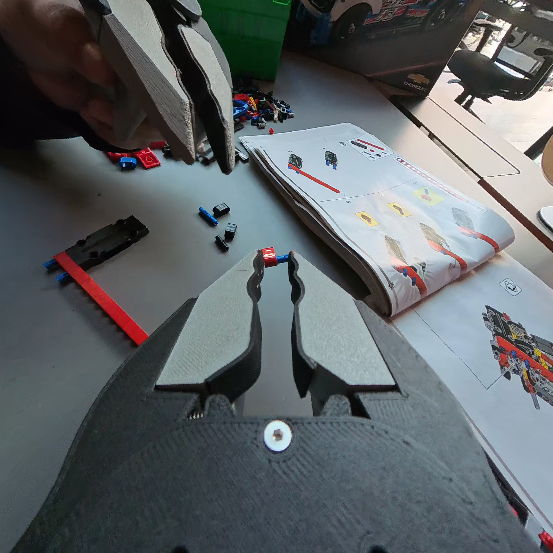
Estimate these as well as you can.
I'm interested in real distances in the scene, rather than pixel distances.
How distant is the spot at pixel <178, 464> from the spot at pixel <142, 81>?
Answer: 14.1 centimetres
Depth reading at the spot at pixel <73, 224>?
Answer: 19.8 centimetres
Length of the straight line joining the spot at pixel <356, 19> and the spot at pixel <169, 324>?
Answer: 63.9 centimetres
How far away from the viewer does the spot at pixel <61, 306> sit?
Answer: 16.2 centimetres
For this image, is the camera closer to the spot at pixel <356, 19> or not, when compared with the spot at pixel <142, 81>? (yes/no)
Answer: No
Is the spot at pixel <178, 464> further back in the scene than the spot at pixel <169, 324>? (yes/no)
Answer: No
